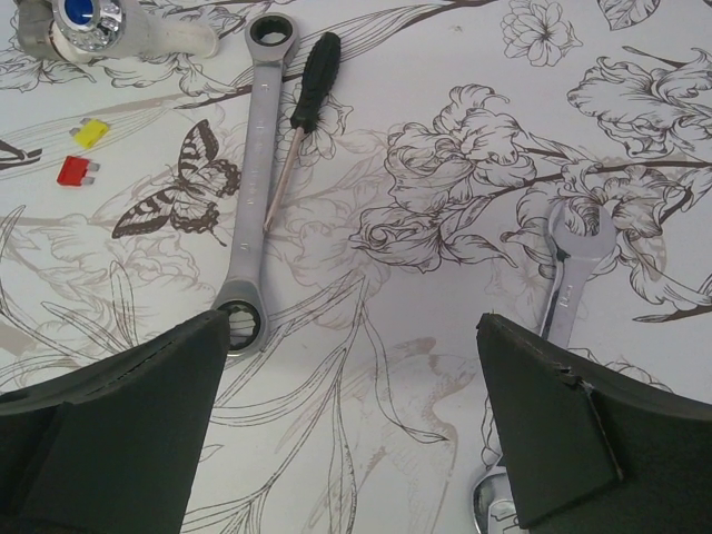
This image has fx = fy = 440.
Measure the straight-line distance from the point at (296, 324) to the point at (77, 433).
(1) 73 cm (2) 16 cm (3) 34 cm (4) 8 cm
2
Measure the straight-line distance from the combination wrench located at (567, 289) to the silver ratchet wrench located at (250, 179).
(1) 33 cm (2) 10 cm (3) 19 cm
3
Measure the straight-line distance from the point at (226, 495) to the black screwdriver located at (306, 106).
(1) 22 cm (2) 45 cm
1
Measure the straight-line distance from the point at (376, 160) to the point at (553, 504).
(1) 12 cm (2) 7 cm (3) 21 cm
3
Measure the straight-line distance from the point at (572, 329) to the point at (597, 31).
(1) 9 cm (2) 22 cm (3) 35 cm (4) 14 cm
2
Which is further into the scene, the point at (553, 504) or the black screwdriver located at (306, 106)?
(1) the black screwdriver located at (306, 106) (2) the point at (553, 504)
1
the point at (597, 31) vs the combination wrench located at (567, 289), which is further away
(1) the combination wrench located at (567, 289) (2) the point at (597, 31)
2
